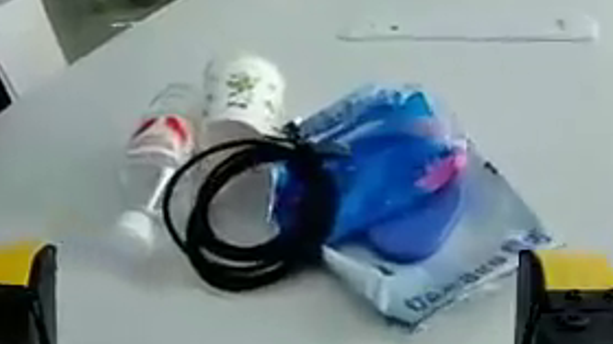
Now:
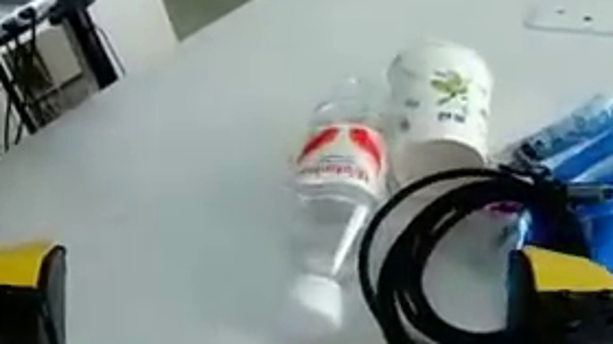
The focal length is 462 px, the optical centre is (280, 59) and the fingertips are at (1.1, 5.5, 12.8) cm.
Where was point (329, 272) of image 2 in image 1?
[145, 211]
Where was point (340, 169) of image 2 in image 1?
[153, 143]
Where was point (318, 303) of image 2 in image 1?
[135, 228]
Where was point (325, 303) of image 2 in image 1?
[140, 228]
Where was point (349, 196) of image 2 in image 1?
[157, 160]
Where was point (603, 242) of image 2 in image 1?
[350, 189]
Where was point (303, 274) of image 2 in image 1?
[125, 211]
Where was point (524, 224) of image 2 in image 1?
[279, 176]
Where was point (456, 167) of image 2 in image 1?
[234, 139]
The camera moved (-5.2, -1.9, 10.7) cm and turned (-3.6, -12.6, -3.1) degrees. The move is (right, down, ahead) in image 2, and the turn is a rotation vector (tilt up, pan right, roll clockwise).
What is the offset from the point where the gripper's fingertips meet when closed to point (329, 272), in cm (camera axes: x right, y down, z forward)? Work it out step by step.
In image 1: (145, 211)
Lens distortion: noticeable, but triangulation still works here
Without the rotation = (145, 211) rotated by (3.6, 12.6, 3.1) degrees = (245, 170)
Shift in y = 170 - 272 = -102 px
Pixels from centre = 170 - 59 = 111 px
Depth = (focal length * move down - pixels from centre * move ahead) / shift = (462 * (-1.9) - 111 * 10.7) / (-102) = (-877.8 - 1187.7) / (-102) = -2065.5 / (-102) = 20.2 cm
Right of the camera ≈ 2.3 cm
Down from the camera ≈ 10.1 cm
From the fingertips = (right, down, depth) - fingertips = (2.3, 10.1, 20.2) - (1.1, 5.5, 12.8) = (1.2, 4.6, 7.4) cm
If I closed now, would that point be between the fingertips? no
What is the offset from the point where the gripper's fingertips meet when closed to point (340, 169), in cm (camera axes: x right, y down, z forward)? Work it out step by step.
In image 1: (153, 143)
Lens distortion: too large to triangulate
Depth by eye ≈ 23.2 cm
Right of the camera ≈ 3.1 cm
Down from the camera ≈ 5.7 cm
From the fingertips = (right, down, depth) - fingertips = (3.1, 5.7, 23.2) - (1.1, 5.5, 12.8) = (2.0, 0.2, 10.4) cm
If I closed now, would that point be between the fingertips? no
